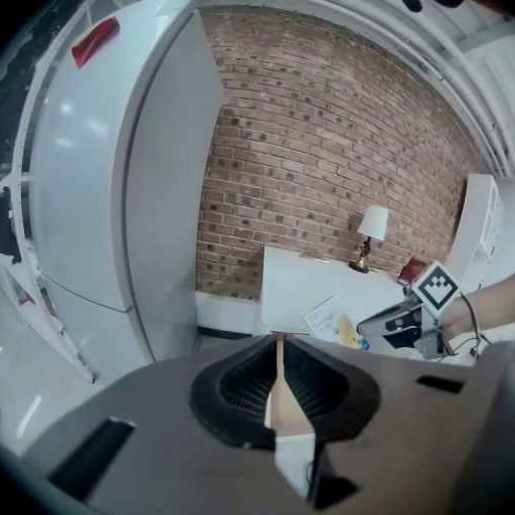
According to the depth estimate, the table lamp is 73 cm from the camera.
